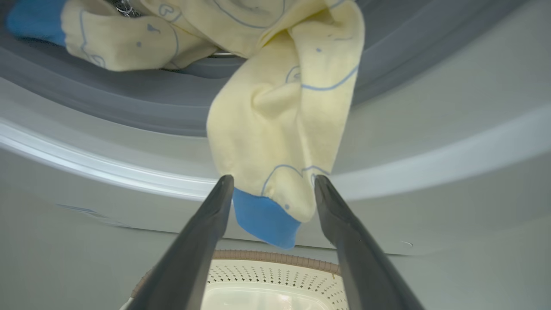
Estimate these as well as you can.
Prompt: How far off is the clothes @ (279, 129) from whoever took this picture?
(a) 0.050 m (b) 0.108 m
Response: b

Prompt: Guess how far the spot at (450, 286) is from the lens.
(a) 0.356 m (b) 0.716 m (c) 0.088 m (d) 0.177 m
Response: a

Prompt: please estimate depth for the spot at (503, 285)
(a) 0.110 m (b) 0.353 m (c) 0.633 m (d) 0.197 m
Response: b

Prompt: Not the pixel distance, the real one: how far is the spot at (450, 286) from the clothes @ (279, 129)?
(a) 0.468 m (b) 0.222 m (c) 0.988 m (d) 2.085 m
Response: a

